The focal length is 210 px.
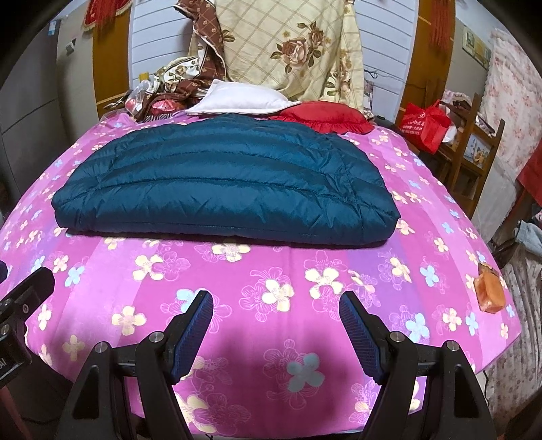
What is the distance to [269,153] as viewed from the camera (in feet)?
0.921

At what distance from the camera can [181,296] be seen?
0.652 feet

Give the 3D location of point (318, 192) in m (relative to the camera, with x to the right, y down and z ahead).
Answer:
(0.059, -0.035, 0.255)

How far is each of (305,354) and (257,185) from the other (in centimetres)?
18.6

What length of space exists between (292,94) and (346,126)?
1.476ft

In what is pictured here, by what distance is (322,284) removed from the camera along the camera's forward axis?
0.225 meters

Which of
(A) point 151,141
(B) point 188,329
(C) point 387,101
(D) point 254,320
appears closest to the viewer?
(B) point 188,329

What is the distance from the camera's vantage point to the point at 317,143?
1.102ft

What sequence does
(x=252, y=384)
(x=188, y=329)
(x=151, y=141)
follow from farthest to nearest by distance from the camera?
(x=151, y=141) > (x=252, y=384) > (x=188, y=329)

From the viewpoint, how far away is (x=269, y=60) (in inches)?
33.15

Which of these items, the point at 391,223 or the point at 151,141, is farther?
the point at 151,141

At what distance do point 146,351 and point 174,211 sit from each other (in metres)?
0.190

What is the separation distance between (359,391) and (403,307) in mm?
119

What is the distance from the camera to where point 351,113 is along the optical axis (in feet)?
2.345

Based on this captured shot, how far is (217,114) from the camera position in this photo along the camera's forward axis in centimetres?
70.1

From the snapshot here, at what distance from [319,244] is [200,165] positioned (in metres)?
0.185

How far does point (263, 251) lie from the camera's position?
0.256 m

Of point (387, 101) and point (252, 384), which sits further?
point (387, 101)

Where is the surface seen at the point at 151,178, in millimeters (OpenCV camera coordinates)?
(-152, -56, 233)

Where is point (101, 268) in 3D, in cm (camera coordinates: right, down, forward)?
(-22.8, 5.9, 20.6)

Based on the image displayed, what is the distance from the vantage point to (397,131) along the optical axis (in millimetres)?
1072

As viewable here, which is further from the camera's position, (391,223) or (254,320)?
(391,223)

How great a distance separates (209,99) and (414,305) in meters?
0.885
